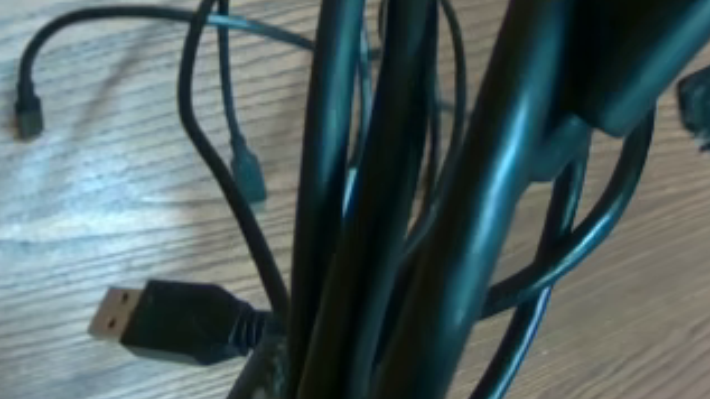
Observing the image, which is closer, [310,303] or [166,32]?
[310,303]

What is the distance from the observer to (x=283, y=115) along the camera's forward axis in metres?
0.394

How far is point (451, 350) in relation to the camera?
72 mm

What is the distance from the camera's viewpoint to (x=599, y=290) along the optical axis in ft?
1.629

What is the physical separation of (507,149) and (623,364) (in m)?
0.471

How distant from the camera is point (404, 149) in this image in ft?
0.268

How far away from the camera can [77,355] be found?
332 millimetres

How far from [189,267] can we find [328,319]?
0.293 meters

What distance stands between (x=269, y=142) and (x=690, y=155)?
0.350 m

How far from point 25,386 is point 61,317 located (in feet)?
0.104

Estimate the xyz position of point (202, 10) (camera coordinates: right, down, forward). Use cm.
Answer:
(-8.0, -9.9, 37.2)

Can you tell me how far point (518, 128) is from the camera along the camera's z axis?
74mm

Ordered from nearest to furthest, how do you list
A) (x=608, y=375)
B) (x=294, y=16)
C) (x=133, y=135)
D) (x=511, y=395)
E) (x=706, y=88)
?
(x=706, y=88) < (x=133, y=135) < (x=294, y=16) < (x=511, y=395) < (x=608, y=375)

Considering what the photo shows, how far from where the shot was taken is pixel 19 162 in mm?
326

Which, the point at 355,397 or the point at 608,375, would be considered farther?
the point at 608,375

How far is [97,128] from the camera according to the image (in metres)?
0.345

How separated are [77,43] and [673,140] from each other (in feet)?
1.417

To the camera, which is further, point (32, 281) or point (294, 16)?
point (294, 16)

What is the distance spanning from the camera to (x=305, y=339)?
0.272 ft

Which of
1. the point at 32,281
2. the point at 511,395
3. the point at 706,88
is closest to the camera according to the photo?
the point at 706,88

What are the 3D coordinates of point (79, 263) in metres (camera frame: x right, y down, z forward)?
(-0.126, 0.029, 0.336)

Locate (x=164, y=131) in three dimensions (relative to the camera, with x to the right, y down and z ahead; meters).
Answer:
(-0.095, -0.034, 0.361)

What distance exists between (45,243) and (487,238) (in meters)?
0.299
